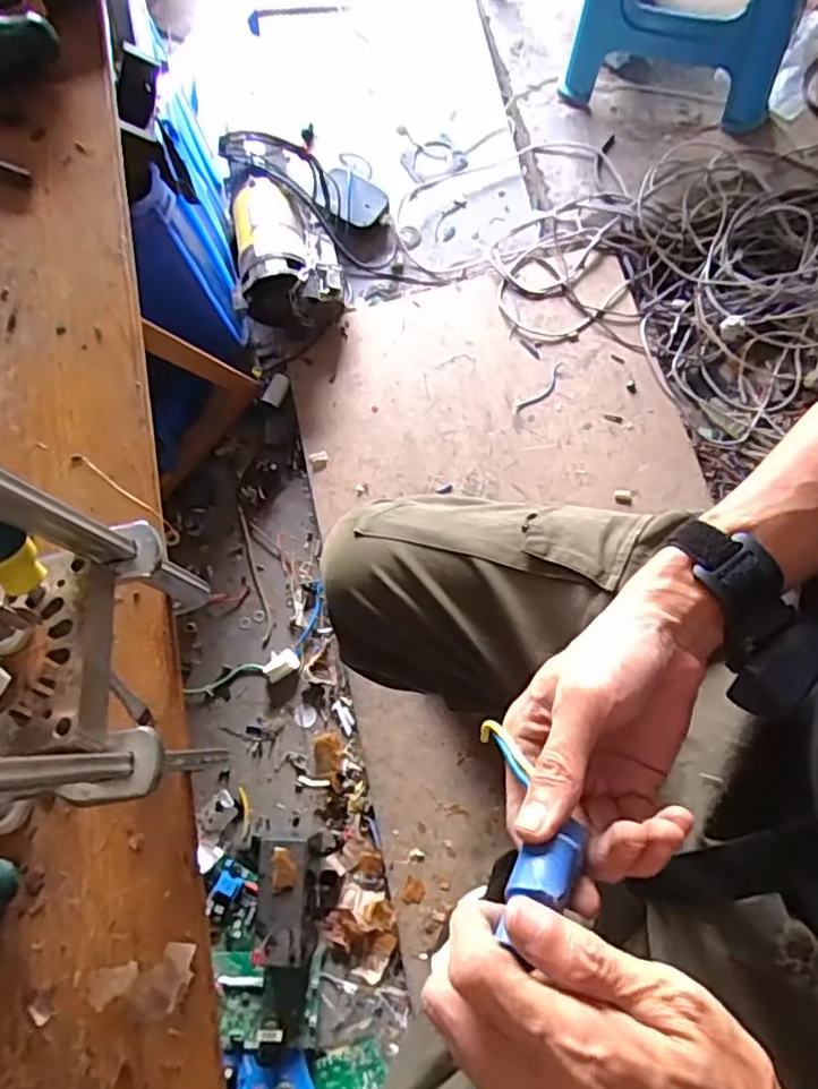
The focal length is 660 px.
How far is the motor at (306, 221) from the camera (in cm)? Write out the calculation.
Opposite edges: (303, 145), (304, 339)
True size: about 34.9 cm
Apparent size = sqrt((304 - 303)^2 + (339 - 145)^2) = 194 px
Distance from the camera = focal length * true size / apparent size = 660 * 34.9 / 194 = 118.7 cm
